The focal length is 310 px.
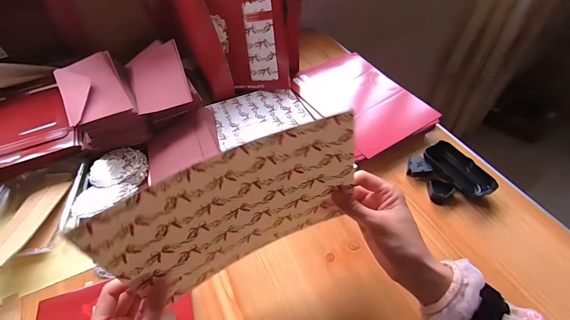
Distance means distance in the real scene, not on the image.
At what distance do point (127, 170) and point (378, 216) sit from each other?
1.331 ft

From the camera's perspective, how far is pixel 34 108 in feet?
2.097

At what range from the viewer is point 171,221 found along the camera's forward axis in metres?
0.286

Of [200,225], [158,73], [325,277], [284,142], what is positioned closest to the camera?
[284,142]

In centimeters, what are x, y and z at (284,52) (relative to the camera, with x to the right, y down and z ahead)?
(-0.2, -20.6, 58.0)

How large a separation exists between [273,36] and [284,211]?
36.2cm

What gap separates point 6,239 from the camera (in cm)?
43.1

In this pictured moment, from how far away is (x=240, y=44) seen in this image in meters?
0.599

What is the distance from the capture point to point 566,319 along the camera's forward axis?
0.379 m

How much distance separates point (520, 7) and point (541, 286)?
1120 millimetres

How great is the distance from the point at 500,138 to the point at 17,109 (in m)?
2.101

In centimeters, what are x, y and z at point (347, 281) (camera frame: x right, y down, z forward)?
(8.1, 15.8, 40.9)

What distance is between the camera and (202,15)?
1.640 feet

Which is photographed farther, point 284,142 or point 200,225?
point 200,225

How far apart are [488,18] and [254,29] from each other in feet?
3.384

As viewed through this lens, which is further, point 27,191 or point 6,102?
point 6,102

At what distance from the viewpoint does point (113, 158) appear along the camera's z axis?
524 millimetres

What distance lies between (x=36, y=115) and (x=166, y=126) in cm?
32.0

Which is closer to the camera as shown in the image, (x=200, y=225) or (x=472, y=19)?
(x=200, y=225)

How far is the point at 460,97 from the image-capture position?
136.7 centimetres

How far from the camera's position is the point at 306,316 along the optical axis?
1.271 feet

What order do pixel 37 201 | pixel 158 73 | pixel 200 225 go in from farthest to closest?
1. pixel 158 73
2. pixel 37 201
3. pixel 200 225

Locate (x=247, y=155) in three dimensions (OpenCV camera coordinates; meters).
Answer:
(-0.034, -0.004, 0.275)
